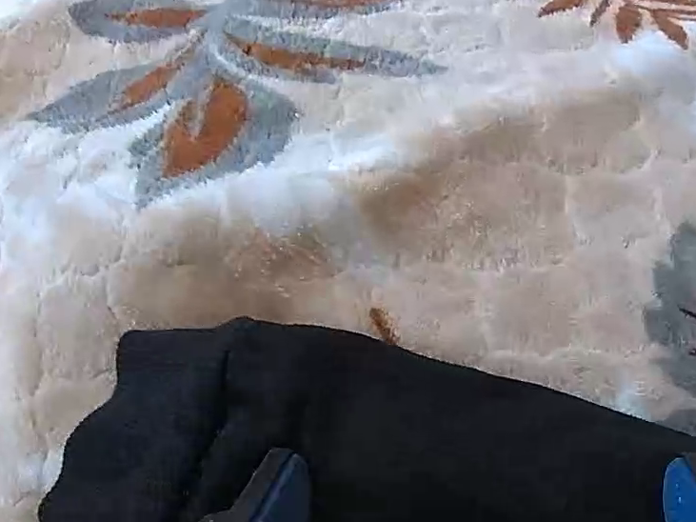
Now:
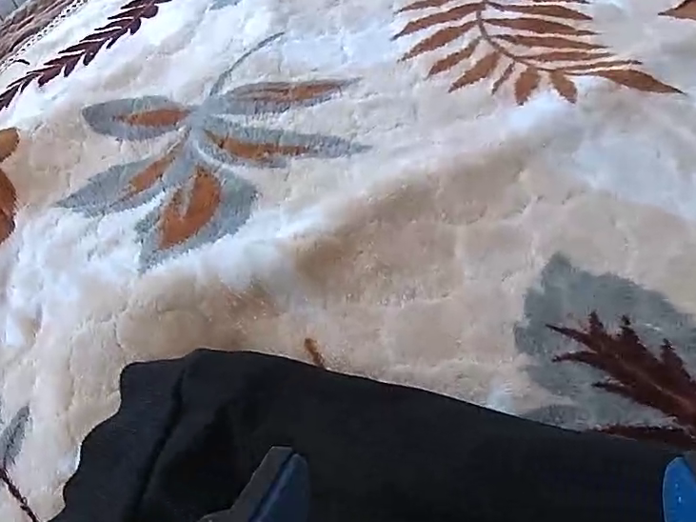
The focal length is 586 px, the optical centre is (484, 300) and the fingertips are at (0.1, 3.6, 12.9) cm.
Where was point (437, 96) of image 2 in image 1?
[524, 19]
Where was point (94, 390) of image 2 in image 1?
[74, 368]
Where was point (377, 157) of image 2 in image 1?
[455, 80]
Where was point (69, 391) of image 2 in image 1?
[36, 366]
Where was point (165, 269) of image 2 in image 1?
[174, 202]
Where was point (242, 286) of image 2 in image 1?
[284, 232]
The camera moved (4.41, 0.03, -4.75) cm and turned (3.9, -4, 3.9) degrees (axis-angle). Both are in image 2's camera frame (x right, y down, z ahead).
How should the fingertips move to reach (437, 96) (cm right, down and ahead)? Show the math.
Match in image 1: (524, 19)
Lens distortion: significant, but it mostly cancels in the depth
With the camera's turn undone = (524, 19) rotated by (-3.9, 4, -3.9) degrees = (546, 62)
Parallax in x = 546 − 437 = 109 px
Pixels from centre = 546 − 484 = 62 px
Depth = (focal length × move right − pixels from centre × move ahead) ÷ parallax = (586 × 4.41 − 62 × (-4.75)) ÷ 109 = (2584.26 − (-294.5)) ÷ 109 = 2878.76 ÷ 109 = 26.4 cm
Right of the camera ≈ -2.2 cm
Down from the camera ≈ -9.6 cm
From the fingertips = (right, down, depth) − fingertips = (-2.2, -9.6, 26.4) − (0.1, 3.6, 12.9) = (-2.3, -13.2, 13.5) cm
Between the fingers? no
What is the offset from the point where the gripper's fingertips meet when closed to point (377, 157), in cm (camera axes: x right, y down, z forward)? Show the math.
Match in image 1: (455, 80)
Lens distortion: small
With the camera's turn undone = (455, 80) rotated by (-3.9, 4, -3.9) degrees = (483, 126)
Parallax in x = 483 − 377 = 106 px
Pixels from centre = 483 − 484 = -1 px
Depth = (focal length × move right − pixels from centre × move ahead) ÷ parallax = (586 × 4.41 − (-1) × (-4.75)) ÷ 106 = (2584.26 − 4.75) ÷ 106 = 2579.51 ÷ 106 = 24.3 cm
Right of the camera ≈ -4.6 cm
Down from the camera ≈ -6.1 cm
From the fingertips = (right, down, depth) − fingertips = (-4.6, -6.1, 24.3) − (0.1, 3.6, 12.9) = (-4.7, -9.7, 11.4) cm
Between the fingers? no
